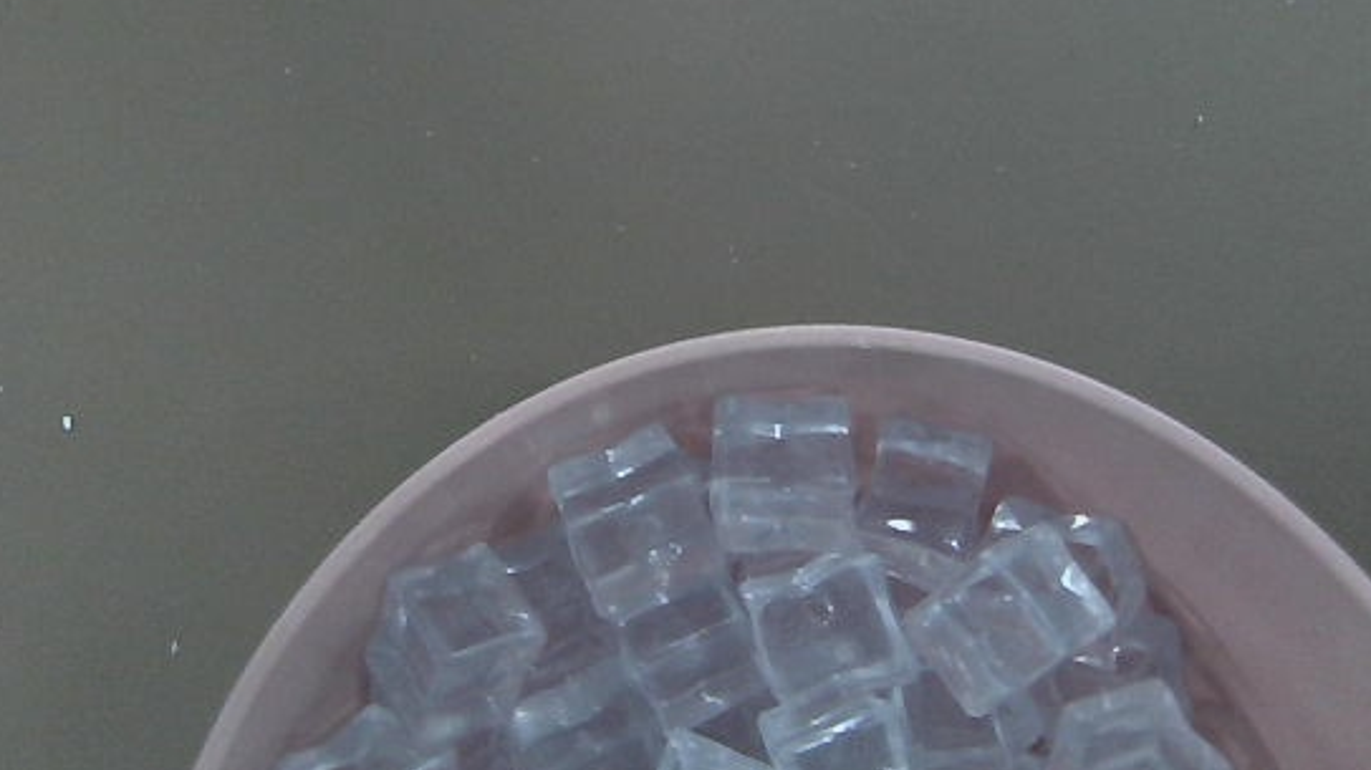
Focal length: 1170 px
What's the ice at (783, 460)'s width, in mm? 24 mm
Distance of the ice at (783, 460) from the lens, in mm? 201 mm
